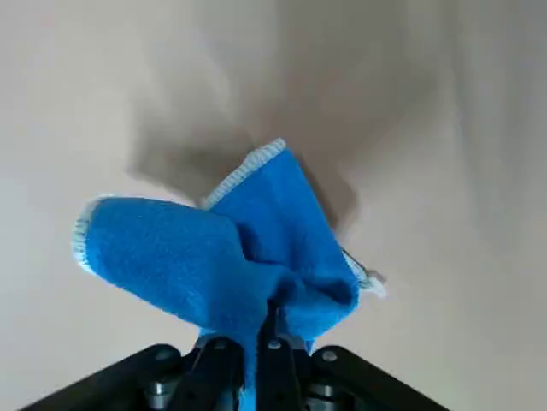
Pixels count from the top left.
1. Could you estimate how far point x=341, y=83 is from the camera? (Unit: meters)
The depth is 0.146 m.
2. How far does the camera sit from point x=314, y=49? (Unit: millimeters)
It's 140 mm away.
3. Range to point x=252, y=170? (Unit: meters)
0.157 m, roughly.
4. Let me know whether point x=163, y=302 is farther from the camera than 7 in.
No.
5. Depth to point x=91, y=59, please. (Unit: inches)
I'd say 6.0 in.
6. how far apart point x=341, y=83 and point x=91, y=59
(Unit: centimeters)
Straight line: 11.6 cm.
